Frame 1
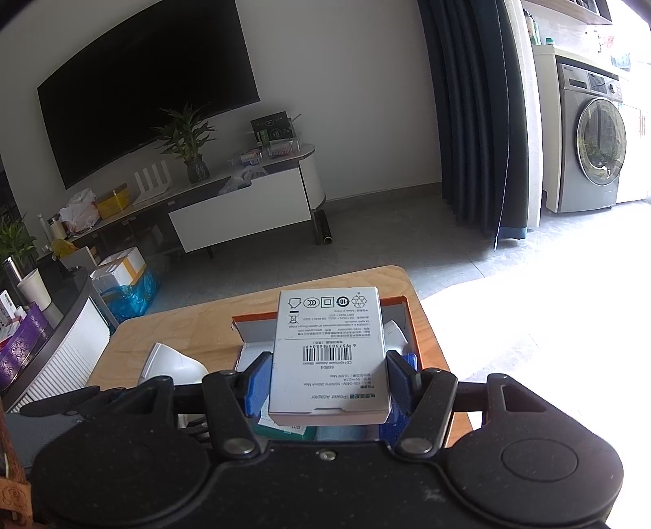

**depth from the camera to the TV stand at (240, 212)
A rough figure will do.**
1197 mm

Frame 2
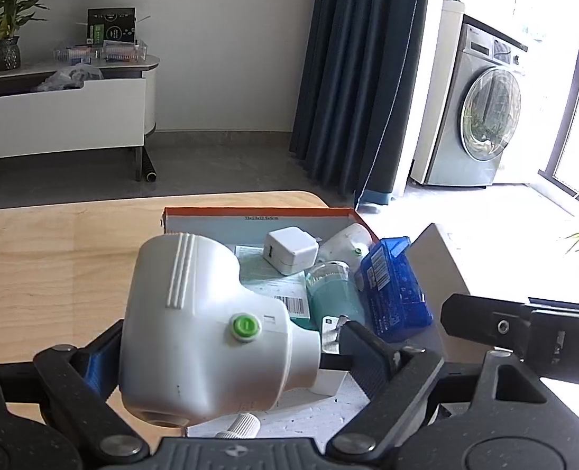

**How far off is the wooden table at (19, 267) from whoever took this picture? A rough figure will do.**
331 mm

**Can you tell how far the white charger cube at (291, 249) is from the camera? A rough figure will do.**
320 mm

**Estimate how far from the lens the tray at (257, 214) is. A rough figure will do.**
423 mm

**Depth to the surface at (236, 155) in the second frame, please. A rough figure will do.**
1733 mm

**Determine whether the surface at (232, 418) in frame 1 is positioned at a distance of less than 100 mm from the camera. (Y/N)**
Y

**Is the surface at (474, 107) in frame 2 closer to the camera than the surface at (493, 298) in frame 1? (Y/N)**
N

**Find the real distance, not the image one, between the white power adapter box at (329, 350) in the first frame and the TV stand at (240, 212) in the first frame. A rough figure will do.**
1175 mm

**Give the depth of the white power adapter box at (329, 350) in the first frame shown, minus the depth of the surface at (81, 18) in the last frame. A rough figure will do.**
-1069 mm

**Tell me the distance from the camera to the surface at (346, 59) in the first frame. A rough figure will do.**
1195 mm

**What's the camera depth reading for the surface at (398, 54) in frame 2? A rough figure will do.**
1189 mm

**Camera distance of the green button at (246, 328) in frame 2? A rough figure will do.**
126 mm

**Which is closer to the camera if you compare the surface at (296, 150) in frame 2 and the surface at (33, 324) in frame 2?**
the surface at (33, 324) in frame 2

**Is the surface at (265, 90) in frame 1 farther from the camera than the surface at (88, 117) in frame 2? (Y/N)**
Y

